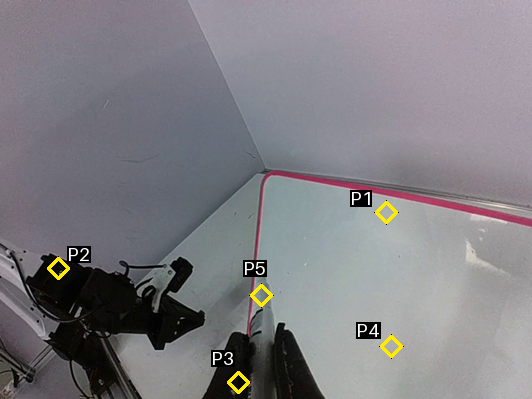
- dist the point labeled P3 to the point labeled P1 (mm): 220
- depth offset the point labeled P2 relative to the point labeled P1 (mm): 92
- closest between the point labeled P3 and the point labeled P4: point labeled P3
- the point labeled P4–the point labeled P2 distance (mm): 430
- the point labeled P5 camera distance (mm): 118
